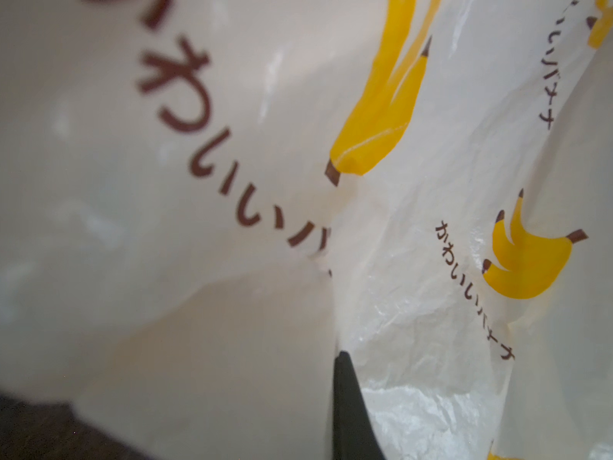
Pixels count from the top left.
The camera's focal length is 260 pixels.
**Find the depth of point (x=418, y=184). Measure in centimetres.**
13.1 cm

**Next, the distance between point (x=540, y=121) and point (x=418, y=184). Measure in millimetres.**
102 mm

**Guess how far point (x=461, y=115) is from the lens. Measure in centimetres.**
13.1 cm

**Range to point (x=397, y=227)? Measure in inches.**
5.2 in

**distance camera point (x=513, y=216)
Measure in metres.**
0.175 m

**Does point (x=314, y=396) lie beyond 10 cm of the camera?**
Nope

